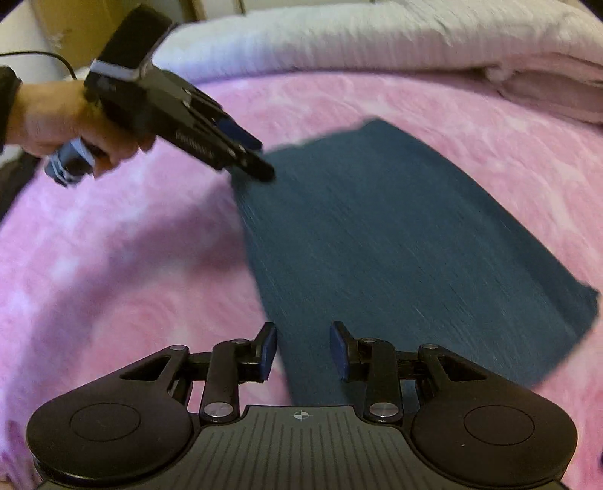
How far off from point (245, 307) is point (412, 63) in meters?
0.54

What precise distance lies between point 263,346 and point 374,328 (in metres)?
0.10

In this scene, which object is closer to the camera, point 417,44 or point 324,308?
point 324,308

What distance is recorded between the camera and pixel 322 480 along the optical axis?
0.04m

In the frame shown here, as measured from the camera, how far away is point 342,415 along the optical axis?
57mm

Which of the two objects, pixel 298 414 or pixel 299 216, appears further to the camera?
pixel 299 216

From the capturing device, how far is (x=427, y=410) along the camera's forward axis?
54 mm

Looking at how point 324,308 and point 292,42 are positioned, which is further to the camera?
point 292,42

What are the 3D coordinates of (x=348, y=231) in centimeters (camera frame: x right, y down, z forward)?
(4.2, -2.5, 22.9)

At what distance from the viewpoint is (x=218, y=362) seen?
0.267 ft

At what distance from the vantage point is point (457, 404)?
5.4 cm

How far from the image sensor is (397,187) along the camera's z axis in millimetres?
252

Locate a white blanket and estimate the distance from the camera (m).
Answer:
(377, 34), 0.384 m

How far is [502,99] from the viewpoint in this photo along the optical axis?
38.7cm

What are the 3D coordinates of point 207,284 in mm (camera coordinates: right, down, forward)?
(-74, 19, 221)

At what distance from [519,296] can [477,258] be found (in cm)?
5.0

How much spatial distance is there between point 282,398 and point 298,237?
12.7cm

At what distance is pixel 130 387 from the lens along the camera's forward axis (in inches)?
2.33
